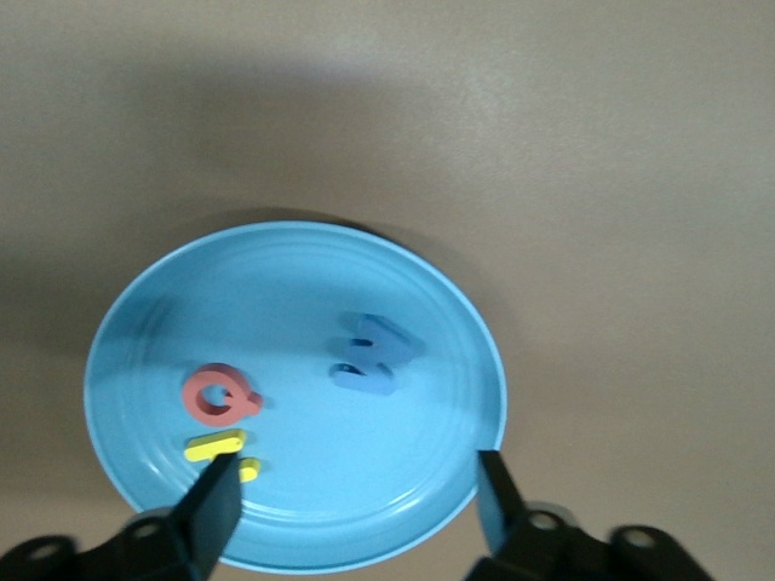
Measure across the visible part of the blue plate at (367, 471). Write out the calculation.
Physical span ≈ 19.2 cm
Edge pixels: (124, 292), (470, 497)
Span in pixels = √((470 − 124)² + (497 − 292)²) = 402 px
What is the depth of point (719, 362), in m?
0.255
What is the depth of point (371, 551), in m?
0.257
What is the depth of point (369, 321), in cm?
22.5
